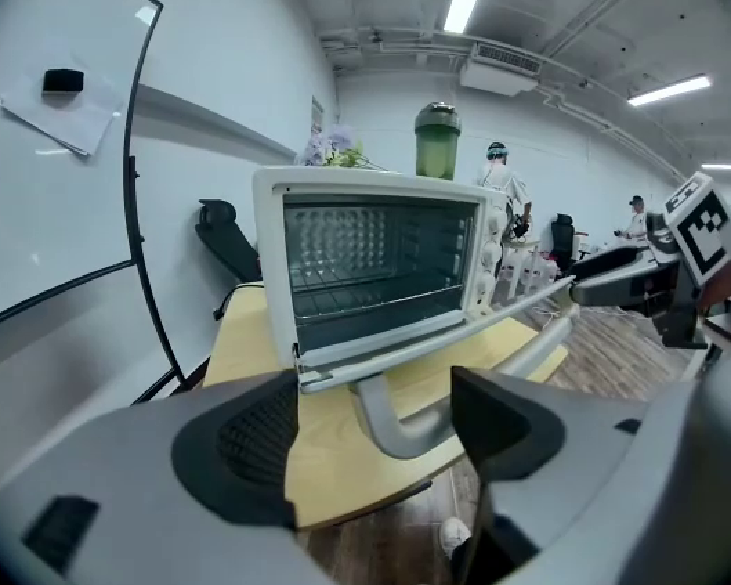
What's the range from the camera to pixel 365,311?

Estimated at 30.5 cm.

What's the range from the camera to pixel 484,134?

Estimated at 229.1 cm.

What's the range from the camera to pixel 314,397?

Estimated at 26.0 cm.

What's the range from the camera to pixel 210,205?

Estimated at 93.9 cm.

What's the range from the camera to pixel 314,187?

Estimated at 20.1 cm.

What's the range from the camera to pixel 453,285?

Estimated at 40.3 cm.

